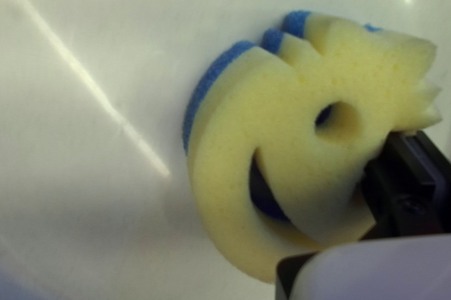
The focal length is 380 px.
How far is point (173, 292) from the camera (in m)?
0.193
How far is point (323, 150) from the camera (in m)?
0.138
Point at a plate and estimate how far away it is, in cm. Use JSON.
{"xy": [62, 196], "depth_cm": 16.0}
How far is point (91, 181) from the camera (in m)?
0.161
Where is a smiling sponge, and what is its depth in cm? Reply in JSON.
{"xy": [226, 167], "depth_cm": 13.5}
